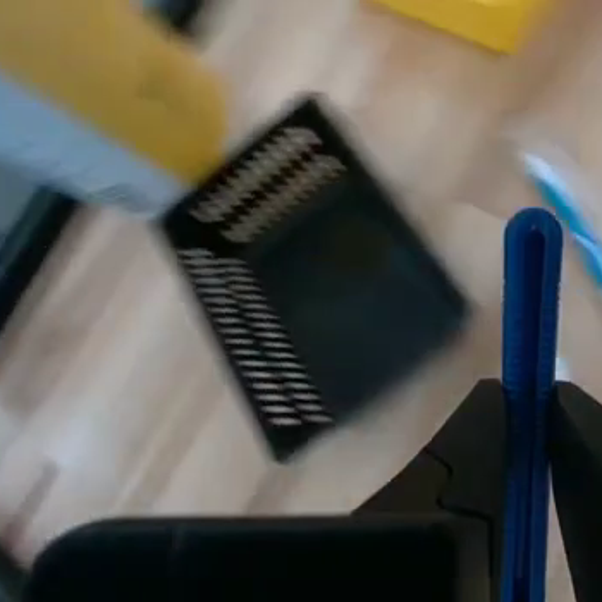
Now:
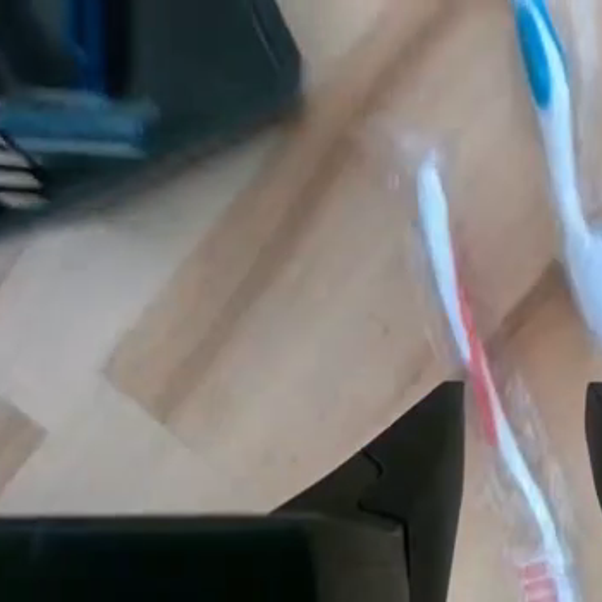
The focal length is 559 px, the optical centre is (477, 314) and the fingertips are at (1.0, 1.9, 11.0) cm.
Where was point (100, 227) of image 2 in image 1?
[353, 430]
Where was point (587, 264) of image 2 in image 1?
out of view
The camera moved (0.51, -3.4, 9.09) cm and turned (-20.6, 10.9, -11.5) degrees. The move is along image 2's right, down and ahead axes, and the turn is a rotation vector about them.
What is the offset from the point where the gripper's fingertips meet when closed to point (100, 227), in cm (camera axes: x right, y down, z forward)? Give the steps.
Same point in image 1: (353, 430)
Lens distortion: small
Corrected for the turn = (353, 430) rotated by (20.6, -10.9, 11.5) degrees = (233, 188)
Shift in x = 233 - 100 = 133 px
Pixels from centre = 233 - 477 = -244 px
Depth = (focal length · move right - pixels from centre · move ahead) / shift = (559 · 0.51 - (-244) · 9.09) / 133 = (285.09 - (-2217.96)) / 133 = 2503.05 / 133 = 18.8 cm
Right of the camera ≈ -12.9 cm
Down from the camera ≈ -3.0 cm
From the fingertips = (right, down, depth) - fingertips = (-12.9, -3.0, 18.8) - (1.0, 1.9, 11.0) = (-13.9, -4.9, 7.8) cm
Between the fingers? no
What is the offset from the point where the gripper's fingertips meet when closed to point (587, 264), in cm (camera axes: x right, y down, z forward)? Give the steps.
Same point in image 1: out of view, so can't triangulate
Estimated depth ≈ 16.6 cm
Right of the camera = (x - centre x) · depth / focal length = (587 - 477) · 16.6 / 559 = 3.3 cm
Down from the camera = (y - centre y) · depth / focal length = (264 - 314) · 16.6 / 559 = -1.5 cm
From the fingertips = (right, down, depth) - fingertips = (3.3, -1.5, 16.6) - (1.0, 1.9, 11.0) = (2.3, -3.4, 5.6) cm
Between the fingers? no
